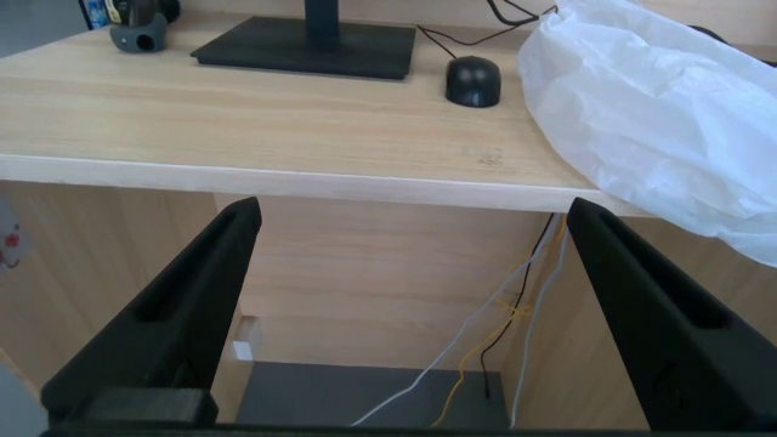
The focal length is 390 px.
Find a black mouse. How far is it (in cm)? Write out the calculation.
Location: (474, 78)
Edge pixels: (447, 82), (500, 82)
Size in pixels = 500 - 447 = 53 px
Actual size ≈ 5.0 cm
Distance = focal length × actual size / size in pixels = 390 × 5.0 / 53 = 36.8 cm
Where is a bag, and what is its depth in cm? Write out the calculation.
Location: (651, 102)
Edge pixels: (627, 200), (705, 36)
Size in pixels = √((705 - 627)² + (200 - 36)²) = 182 px
Actual size ≈ 10.6 cm
Distance = focal length × actual size / size in pixels = 390 × 10.6 / 182 = 22.7 cm
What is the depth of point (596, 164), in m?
0.246
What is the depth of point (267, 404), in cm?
102.9
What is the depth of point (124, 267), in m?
0.565
